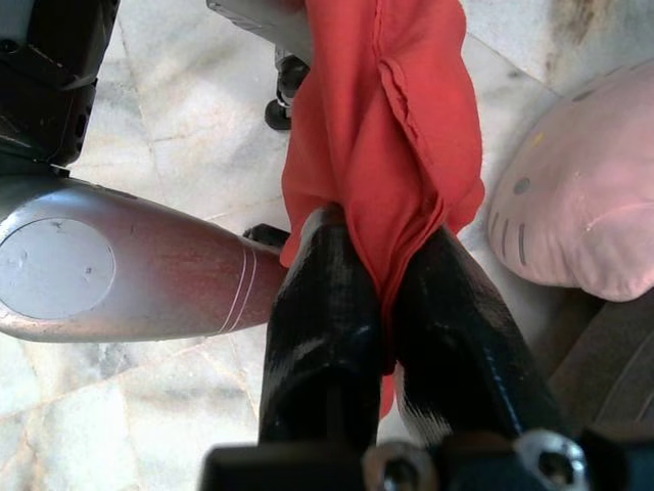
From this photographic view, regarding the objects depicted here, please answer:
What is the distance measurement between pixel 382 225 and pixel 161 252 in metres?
0.225

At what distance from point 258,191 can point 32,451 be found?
666mm

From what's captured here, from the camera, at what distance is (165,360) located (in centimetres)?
78.3

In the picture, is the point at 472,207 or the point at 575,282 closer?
the point at 472,207

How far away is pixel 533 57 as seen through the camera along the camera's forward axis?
30.94 inches

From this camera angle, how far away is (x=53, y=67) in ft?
0.707

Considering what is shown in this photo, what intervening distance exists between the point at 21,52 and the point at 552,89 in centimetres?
84.2

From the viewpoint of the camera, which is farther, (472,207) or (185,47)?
(185,47)

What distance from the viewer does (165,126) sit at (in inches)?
29.93

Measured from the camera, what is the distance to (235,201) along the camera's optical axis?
30.09 inches

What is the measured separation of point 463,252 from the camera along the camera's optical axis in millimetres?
64

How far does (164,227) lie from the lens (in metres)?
0.264

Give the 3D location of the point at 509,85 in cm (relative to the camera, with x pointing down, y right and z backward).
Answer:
(-29.3, 35.0, -79.3)

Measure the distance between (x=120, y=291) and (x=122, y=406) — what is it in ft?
2.227

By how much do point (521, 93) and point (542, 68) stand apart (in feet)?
0.196

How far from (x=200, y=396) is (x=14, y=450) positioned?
38.0 cm

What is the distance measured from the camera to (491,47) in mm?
789

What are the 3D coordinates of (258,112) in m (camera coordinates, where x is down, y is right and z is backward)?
(-0.232, -0.129, -0.761)

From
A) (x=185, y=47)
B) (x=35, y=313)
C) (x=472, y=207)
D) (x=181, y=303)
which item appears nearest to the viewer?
(x=472, y=207)

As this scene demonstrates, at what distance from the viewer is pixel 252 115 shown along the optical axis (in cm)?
76.1

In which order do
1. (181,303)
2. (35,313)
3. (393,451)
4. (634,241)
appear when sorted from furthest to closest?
(634,241)
(181,303)
(35,313)
(393,451)

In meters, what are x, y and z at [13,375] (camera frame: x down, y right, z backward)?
(0.270, -0.612, -0.797)

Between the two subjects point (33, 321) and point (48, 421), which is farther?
point (48, 421)
